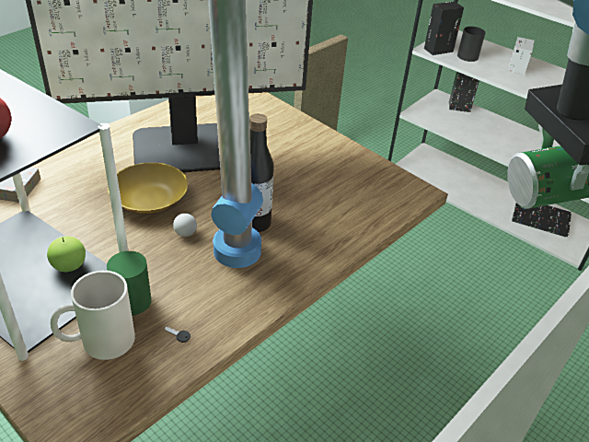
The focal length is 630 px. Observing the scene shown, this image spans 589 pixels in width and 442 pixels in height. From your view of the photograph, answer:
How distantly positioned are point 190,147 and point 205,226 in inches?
9.85

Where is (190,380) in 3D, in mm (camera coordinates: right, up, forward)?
(-153, -236, 933)

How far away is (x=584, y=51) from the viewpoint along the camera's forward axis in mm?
696

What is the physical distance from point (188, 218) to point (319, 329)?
41.39 inches

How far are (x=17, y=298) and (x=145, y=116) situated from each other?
1.920 ft

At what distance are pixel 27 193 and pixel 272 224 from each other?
47.8cm

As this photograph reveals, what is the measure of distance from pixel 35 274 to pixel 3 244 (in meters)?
0.104

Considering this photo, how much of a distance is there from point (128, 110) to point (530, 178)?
1.548 meters

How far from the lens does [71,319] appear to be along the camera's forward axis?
3.281ft

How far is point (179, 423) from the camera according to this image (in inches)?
70.91

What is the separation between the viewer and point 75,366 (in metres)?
0.939

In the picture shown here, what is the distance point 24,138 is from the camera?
841mm

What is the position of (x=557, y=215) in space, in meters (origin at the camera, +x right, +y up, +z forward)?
(1.078, 0.025, 2.577)

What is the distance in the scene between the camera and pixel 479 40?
7.575 ft

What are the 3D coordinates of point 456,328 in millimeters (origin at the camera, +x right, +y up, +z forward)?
(550, -363, 2129)

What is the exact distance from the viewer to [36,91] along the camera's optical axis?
36.72 inches

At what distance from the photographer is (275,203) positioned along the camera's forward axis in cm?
125.5

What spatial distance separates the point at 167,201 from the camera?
123.5 centimetres
